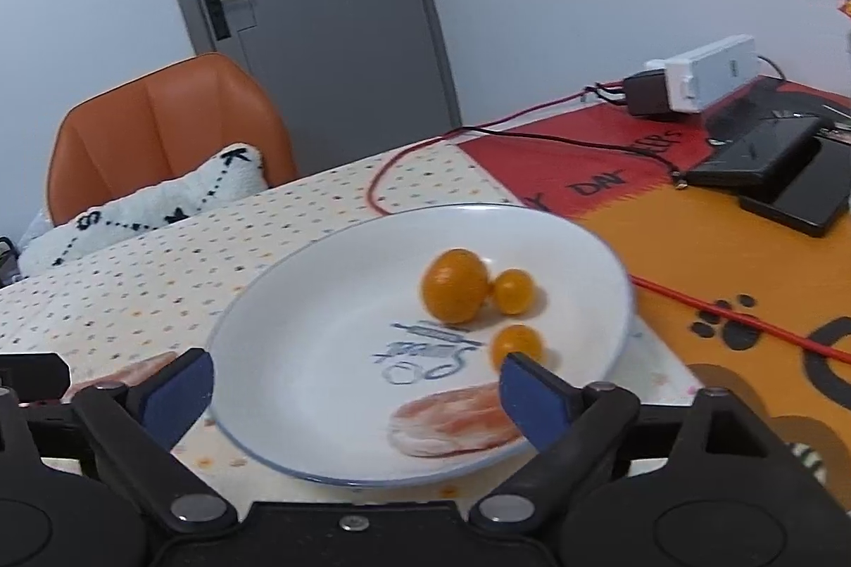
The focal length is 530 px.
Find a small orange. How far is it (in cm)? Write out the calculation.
Position in the image: (454, 286)
Edge pixels: (437, 319), (473, 253)
Size in the image = sqrt((473 - 437)^2 + (319 - 253)^2) = 75 px
Real size: about 3.8 cm
Depth = focal length * real size / size in the image = 530 * 3.8 / 75 = 26.9 cm
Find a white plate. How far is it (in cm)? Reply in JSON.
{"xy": [325, 343], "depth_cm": 28.9}
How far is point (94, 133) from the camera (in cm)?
91.1
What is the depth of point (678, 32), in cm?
70.1
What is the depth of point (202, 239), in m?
0.50
